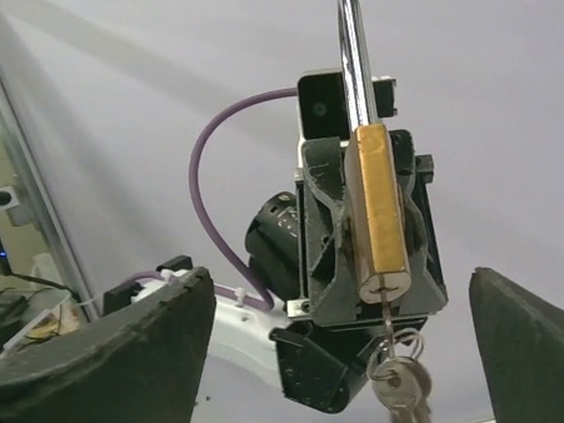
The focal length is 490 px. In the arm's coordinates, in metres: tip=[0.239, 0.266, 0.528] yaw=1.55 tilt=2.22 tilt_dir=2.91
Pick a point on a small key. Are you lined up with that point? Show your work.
Small key: pixel (394, 384)
Going straight down, the gripper lands at: (345, 283)
Gap right in the picture ≈ 0.006 m
Gap up in the picture ≈ 0.001 m
Picture right, in the arm's axes = (cos(yaw), sin(yaw)) = (cos(1.55), sin(1.55)) = (0.021, 1.000)
Picture up, in the arm's axes = (-sin(yaw), cos(yaw)) = (-1.000, 0.021)
Move = gap right × picture right + gap up × picture up = 0.006 × (0.021, 1.000) + 0.001 × (-1.000, 0.021) = (-0.001, 0.006) m
Goal = tip + move = (0.239, 0.266) + (-0.001, 0.006) = (0.238, 0.272) m
Length of the move = √((-0.001)² + 0.006²) = 0.006 m
Lined up (within 0.02 m)? 0.006 < 0.02, so yes
